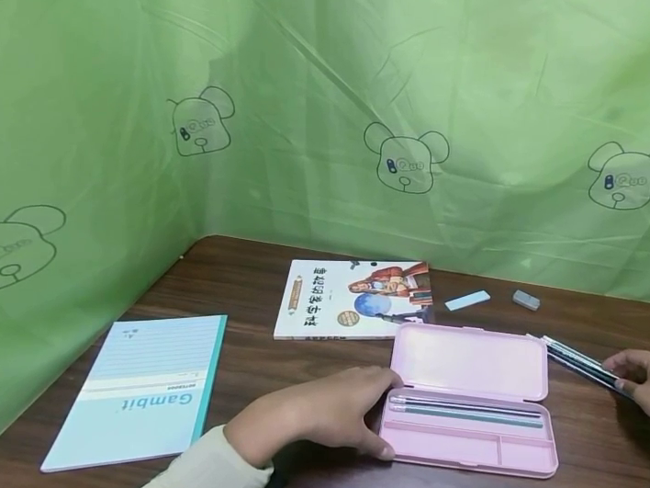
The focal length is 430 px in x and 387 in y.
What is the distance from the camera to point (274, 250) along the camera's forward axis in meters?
0.80

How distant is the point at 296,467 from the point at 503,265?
0.44 metres

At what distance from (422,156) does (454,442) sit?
15.83 inches

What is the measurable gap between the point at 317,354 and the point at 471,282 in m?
0.29

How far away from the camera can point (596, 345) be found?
0.57 meters

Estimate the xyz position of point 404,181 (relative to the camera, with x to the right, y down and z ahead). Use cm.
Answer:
(11.6, -10.3, 62.1)

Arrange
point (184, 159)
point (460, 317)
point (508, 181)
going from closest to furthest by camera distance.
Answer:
1. point (508, 181)
2. point (460, 317)
3. point (184, 159)

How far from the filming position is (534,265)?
66.3 cm

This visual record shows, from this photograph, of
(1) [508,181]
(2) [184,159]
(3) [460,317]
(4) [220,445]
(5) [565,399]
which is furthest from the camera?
(2) [184,159]

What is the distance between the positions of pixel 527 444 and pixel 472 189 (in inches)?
14.58

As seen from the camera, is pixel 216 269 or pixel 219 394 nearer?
pixel 219 394

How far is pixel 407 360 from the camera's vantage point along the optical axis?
1.781ft

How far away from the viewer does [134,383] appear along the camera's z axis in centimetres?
58.7

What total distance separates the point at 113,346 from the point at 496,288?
56.1 centimetres

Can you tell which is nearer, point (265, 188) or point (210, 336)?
point (210, 336)

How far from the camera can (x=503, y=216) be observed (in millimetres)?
610

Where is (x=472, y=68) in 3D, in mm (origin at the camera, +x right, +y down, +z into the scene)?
(176, -237, 490)

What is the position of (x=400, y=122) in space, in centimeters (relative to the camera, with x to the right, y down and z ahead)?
(10.1, -18.2, 56.6)

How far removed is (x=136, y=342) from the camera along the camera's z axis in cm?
63.8

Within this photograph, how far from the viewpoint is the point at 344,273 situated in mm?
720

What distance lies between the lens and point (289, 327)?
634 millimetres

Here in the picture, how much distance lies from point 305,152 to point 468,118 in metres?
0.25

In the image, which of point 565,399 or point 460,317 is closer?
point 565,399
